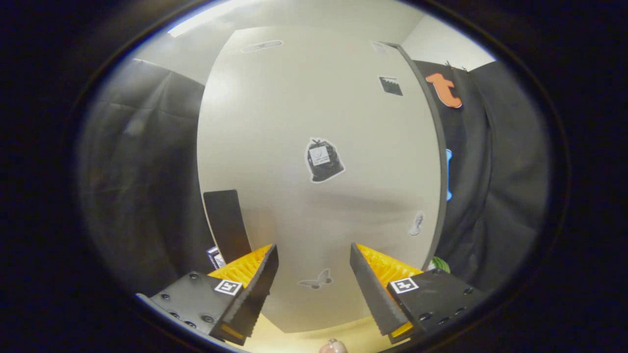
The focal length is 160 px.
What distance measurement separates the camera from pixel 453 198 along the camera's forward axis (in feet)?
2.10

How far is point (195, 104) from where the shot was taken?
0.64 m

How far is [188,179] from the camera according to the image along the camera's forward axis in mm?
629

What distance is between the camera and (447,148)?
60.9cm

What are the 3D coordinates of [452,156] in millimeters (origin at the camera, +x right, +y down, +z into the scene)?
(690, -158, 605)

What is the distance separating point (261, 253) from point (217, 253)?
0.56 meters

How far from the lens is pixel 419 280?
6.2 centimetres

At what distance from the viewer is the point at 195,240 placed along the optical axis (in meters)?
0.60

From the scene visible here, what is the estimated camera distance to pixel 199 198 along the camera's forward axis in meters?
0.68

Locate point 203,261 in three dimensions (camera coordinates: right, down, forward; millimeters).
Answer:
(-618, 483, 596)

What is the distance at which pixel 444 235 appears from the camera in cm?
69.1

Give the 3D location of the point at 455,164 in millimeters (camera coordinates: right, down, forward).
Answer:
(716, -107, 606)

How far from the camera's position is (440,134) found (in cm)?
21.3
